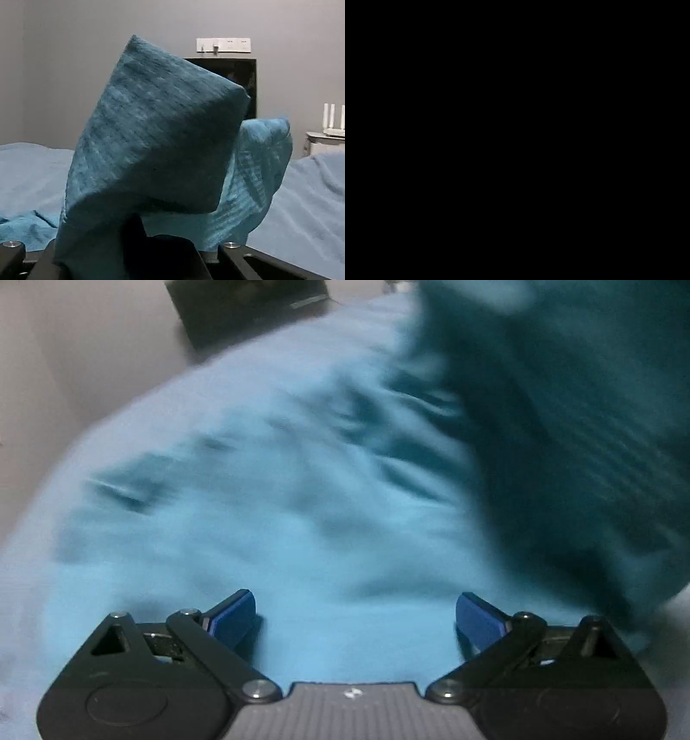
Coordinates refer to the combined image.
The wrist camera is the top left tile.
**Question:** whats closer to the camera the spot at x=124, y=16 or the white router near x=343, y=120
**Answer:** the white router near x=343, y=120

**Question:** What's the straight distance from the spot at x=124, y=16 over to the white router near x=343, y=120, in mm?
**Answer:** roughly 1610 millimeters

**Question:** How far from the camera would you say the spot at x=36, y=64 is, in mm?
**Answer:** roughly 2377 millimeters

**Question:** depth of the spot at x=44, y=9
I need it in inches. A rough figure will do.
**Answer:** roughly 91 inches

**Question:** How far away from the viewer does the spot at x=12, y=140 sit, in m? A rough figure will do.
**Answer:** roughly 2.35 meters

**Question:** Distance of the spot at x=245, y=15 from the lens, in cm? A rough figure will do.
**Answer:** roughly 185 centimeters

